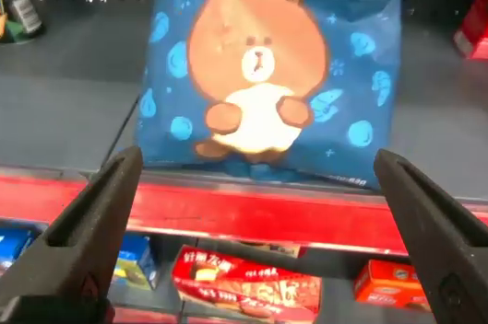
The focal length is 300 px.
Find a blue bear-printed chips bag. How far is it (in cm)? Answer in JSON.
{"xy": [270, 72], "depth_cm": 18.3}
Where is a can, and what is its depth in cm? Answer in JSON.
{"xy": [7, 17], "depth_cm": 35.3}
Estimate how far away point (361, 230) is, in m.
0.231
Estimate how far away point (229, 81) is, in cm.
18.4
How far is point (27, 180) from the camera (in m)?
0.245
